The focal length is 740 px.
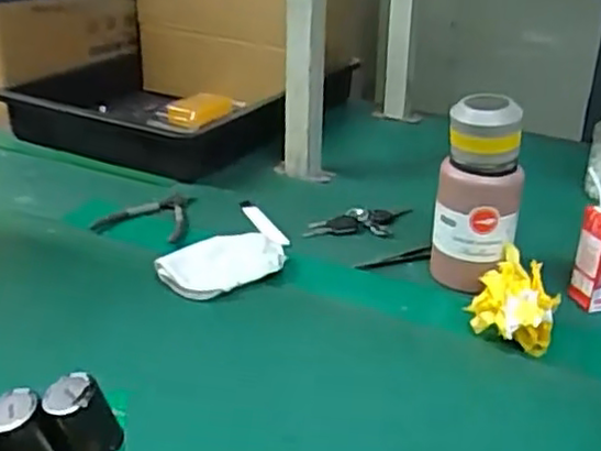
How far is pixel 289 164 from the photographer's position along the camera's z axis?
1.072m

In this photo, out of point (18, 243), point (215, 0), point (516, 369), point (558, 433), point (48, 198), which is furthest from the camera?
point (215, 0)

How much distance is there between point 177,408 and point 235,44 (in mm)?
764

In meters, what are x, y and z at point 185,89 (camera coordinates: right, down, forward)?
(-0.202, -0.240, 1.325)

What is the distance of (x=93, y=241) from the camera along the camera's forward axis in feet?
2.811

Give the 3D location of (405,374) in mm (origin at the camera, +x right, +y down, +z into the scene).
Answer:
(94, 132, 651)

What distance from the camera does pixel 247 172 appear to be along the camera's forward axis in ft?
3.556

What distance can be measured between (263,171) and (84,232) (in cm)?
30.3

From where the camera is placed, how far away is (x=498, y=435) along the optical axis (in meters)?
0.589

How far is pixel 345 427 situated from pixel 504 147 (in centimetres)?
32.7

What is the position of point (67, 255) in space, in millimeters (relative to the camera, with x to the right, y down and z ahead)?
(-254, 33, 834)

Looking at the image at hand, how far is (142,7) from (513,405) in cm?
94.6

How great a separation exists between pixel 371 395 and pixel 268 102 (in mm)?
634

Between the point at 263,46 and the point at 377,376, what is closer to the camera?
the point at 377,376

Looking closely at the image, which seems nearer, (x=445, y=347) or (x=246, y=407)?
(x=246, y=407)

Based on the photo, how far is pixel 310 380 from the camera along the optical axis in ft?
2.130

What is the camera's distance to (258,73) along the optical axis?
1250 mm

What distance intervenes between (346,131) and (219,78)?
0.780 ft

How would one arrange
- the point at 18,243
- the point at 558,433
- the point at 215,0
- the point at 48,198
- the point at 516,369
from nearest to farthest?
the point at 558,433
the point at 516,369
the point at 18,243
the point at 48,198
the point at 215,0

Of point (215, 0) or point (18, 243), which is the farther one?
point (215, 0)

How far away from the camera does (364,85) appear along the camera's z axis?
140.5 centimetres

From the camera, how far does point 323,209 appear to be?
3.134ft

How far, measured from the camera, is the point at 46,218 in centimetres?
90.7
